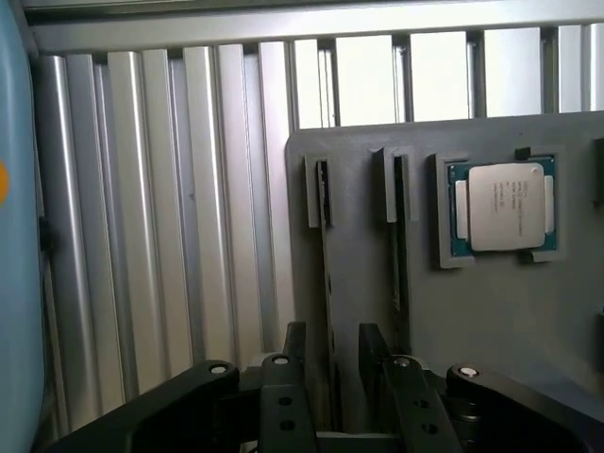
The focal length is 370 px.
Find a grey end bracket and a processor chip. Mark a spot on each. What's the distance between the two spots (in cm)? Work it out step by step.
Grey end bracket: at (447, 261), depth ≈ 18.6 cm
Processor chip: at (506, 192), depth ≈ 18.0 cm
Gap across the image ≈ 4.3 cm
Depth gap = 18.6 − 18.0 = 0.6 cm
Distance = √(gap across the image² + depth gap²) = √(4.3² + 0.6²) = 4.3 cm
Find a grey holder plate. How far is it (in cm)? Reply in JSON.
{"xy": [504, 313], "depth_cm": 19.8}
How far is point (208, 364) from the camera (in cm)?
10.5
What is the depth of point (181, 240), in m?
0.204
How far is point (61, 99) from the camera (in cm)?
19.7
